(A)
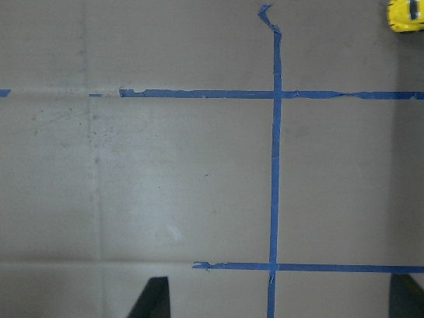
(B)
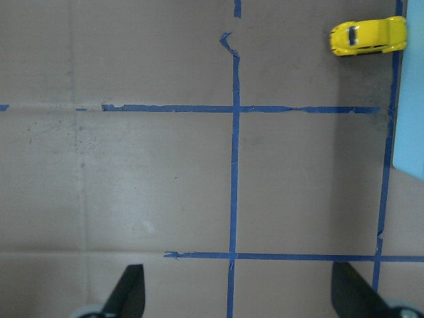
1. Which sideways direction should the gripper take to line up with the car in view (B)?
Right
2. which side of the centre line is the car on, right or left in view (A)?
Right
